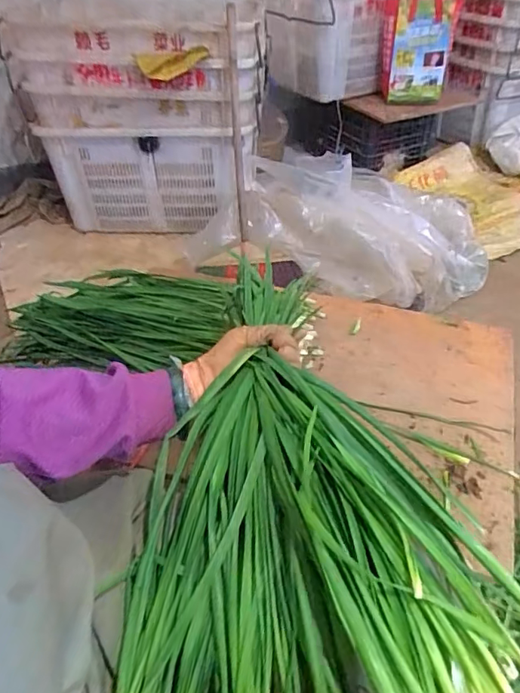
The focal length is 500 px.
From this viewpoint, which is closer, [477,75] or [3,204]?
[3,204]

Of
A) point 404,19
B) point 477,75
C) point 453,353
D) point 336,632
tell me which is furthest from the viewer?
point 477,75

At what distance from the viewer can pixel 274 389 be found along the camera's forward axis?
0.411m

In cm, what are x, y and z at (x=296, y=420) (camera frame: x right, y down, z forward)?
(2.9, 5.7, 39.1)

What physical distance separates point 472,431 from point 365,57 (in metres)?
1.488

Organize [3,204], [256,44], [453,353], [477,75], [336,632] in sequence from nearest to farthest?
1. [336,632]
2. [453,353]
3. [256,44]
4. [3,204]
5. [477,75]

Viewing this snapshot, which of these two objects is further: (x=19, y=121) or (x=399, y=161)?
(x=399, y=161)

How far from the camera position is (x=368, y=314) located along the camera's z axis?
798 mm

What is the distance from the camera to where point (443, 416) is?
62.6 cm

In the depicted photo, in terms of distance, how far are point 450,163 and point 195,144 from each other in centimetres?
94.7

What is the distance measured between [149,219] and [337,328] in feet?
3.303

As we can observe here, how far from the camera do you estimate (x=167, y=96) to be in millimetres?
1299

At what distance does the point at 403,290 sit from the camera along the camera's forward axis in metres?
1.235

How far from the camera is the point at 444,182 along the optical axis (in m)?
1.774

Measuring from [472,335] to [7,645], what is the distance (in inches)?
26.72

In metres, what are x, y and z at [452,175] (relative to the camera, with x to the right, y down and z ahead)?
(0.695, -0.618, 1.773)

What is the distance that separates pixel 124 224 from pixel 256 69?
0.624m

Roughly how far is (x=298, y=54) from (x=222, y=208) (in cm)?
61.6

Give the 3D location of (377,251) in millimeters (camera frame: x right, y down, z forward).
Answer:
(282, -227, 1184)

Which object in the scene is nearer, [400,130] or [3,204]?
[3,204]

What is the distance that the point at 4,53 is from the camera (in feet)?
4.149

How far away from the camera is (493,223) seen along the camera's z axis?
5.297ft

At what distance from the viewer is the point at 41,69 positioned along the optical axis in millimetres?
1265
